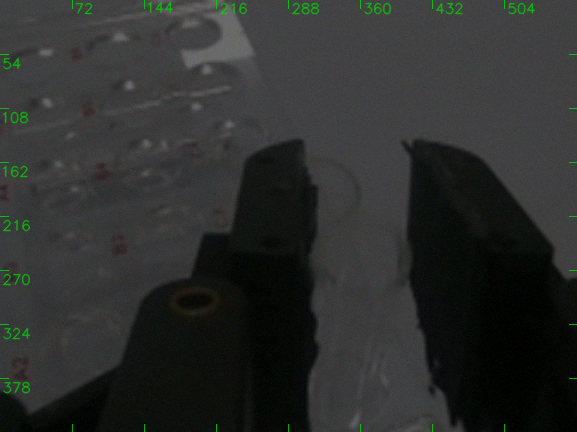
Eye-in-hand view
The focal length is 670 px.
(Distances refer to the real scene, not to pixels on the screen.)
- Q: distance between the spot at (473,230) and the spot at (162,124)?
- Taking depth into account, the spot at (473,230) and the spot at (162,124) are 11.7 cm apart.
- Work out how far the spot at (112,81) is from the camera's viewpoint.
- The spot at (112,81) is at a depth of 19.0 cm.
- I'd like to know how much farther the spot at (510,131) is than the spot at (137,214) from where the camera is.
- How much farther the spot at (510,131) is than the spot at (137,214) from the camera: 11.9 cm.
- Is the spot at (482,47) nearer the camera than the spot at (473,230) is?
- No
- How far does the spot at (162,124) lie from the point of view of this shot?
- The estimated depth of the spot at (162,124) from the camera is 18.0 cm.
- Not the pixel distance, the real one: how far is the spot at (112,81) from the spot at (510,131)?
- Measured point to point, the spot at (112,81) and the spot at (510,131) are 17.0 cm apart.
